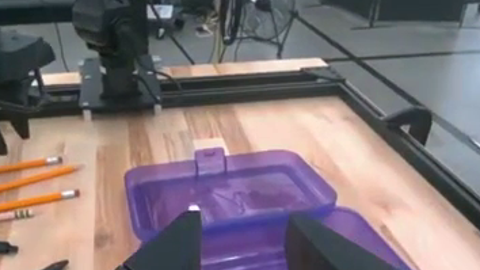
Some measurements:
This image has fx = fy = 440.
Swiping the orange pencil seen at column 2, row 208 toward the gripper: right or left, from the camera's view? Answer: right
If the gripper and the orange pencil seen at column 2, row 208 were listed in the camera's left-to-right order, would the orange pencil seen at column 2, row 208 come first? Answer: yes
